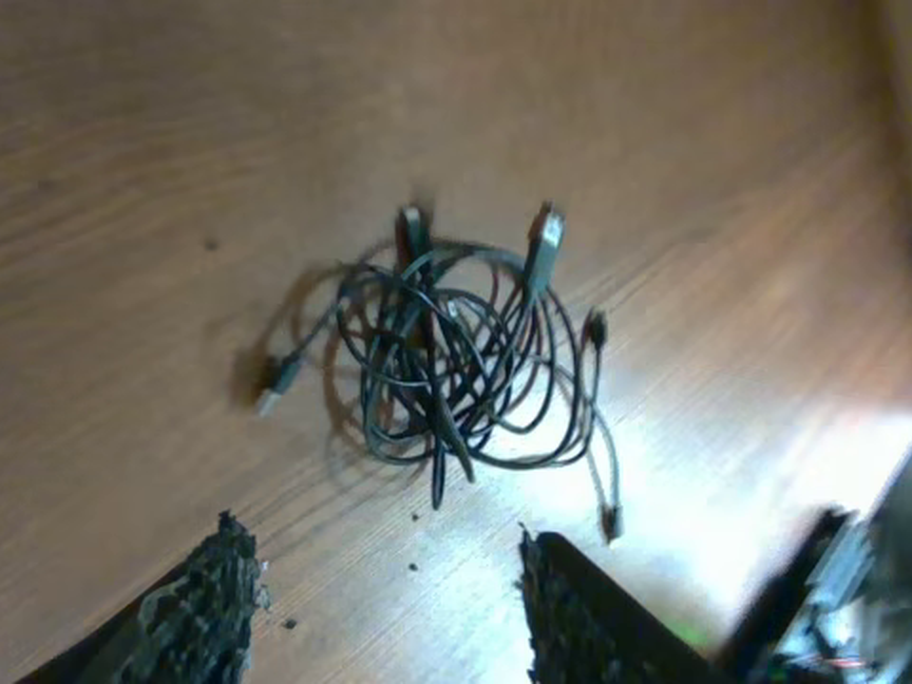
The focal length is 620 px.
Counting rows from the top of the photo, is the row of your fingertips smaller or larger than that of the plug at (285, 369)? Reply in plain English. The row number is larger for the fingertips.
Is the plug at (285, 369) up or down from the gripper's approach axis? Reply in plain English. Shift down.
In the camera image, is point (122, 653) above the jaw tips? No.
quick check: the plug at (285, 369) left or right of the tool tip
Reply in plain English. Left for the plug at (285, 369).
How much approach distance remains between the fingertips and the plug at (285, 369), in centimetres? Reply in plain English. 18.3 cm.
